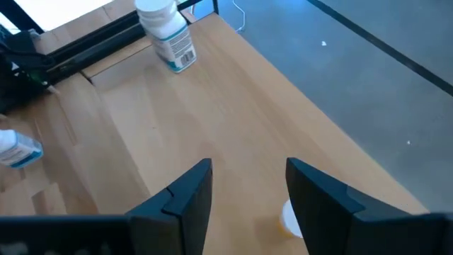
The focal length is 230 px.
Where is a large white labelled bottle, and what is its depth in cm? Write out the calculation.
Pixel: (168, 35)
Endpoints: (151, 39), (185, 21)
Size in the image = √((185 − 151)² + (39 − 21)²) = 38 px
True size ≈ 4.4 cm
Distance from the camera = focal length × true size ÷ size in the image = 230 × 4.4 ÷ 38 = 26.6 cm
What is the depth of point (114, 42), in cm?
51.9
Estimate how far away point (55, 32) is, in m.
0.565
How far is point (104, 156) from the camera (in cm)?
40.7
